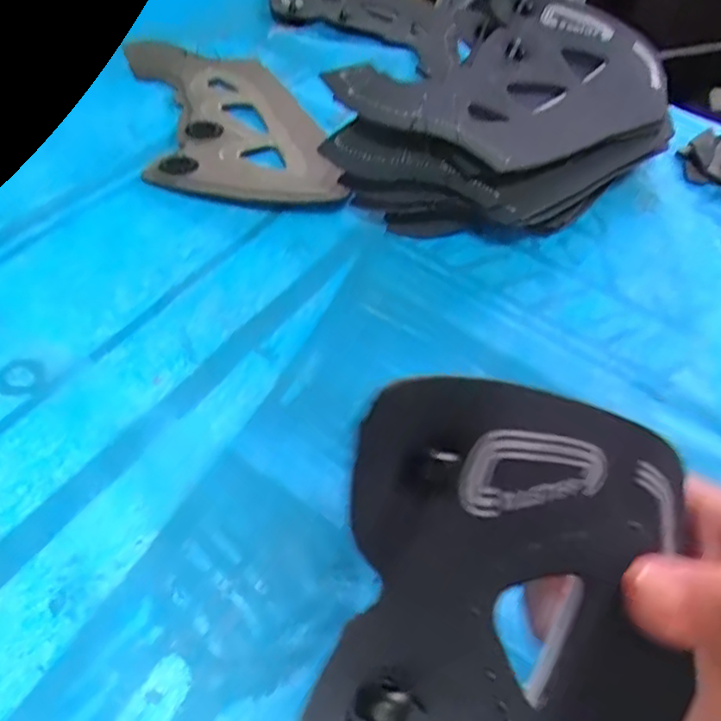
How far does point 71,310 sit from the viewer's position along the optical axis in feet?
1.071

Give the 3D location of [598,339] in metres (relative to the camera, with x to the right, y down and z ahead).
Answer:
(0.122, -0.011, 0.344)

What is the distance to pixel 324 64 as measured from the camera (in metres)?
0.501

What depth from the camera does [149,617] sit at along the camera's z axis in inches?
9.09

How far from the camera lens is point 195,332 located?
1.054 ft

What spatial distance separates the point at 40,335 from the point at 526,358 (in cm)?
23.1

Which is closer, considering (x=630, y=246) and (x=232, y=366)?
(x=232, y=366)

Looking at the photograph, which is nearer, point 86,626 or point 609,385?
point 86,626

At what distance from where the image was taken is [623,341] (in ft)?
1.135

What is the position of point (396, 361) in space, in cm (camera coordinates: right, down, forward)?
(1.7, 0.1, 31.9)

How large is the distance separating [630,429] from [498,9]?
1.072ft

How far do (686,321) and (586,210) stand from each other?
9.8cm

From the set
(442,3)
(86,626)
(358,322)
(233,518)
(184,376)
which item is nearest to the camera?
(86,626)

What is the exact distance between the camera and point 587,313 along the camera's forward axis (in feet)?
1.167

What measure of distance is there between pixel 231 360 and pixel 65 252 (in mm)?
116

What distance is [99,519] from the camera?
0.254 metres

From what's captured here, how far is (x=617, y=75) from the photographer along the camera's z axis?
0.416m

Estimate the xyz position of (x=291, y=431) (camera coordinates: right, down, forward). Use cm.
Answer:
(-2.9, 3.0, 28.7)

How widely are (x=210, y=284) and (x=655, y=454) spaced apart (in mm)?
235

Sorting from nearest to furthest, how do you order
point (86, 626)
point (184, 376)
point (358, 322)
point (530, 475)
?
point (530, 475) < point (86, 626) < point (184, 376) < point (358, 322)

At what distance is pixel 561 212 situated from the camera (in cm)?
38.7

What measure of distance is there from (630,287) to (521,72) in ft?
0.450
